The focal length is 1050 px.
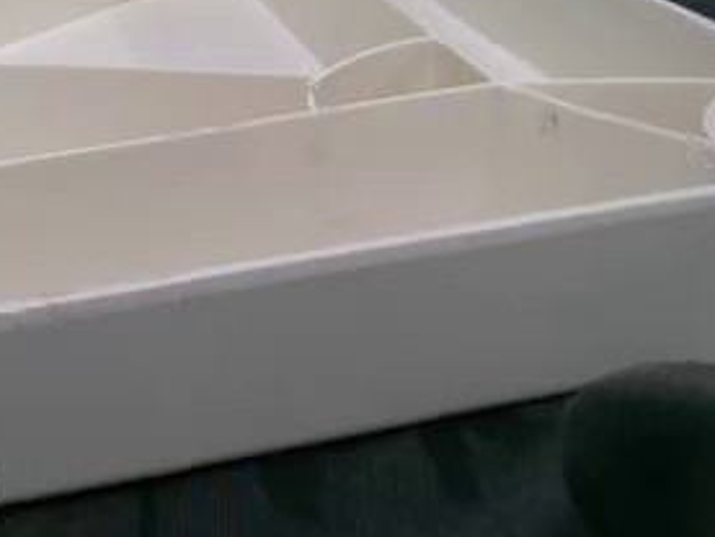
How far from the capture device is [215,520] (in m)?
0.147

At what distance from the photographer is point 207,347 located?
140 mm

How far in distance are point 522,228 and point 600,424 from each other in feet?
0.176

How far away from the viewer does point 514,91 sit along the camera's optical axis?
0.605ft

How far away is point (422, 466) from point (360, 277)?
0.032m

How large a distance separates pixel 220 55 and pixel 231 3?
0.164 ft

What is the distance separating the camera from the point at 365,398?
15.7 cm

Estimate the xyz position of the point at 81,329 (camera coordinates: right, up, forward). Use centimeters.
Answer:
(-3.6, -0.8, 13.2)

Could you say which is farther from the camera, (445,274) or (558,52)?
(558,52)

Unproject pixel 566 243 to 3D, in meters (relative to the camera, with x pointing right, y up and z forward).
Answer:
(0.028, 0.003, 0.150)

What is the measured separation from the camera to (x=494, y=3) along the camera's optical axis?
0.934 ft

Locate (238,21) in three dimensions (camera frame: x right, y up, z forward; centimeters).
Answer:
(-3.8, 7.8, 33.3)

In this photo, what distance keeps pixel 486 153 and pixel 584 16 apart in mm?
79

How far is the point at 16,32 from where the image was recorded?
319mm

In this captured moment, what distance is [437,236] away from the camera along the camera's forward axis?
0.474 feet

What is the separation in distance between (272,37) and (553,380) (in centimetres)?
18.9

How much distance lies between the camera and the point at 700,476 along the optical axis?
0.083 m

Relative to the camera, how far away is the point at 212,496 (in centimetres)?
15.0
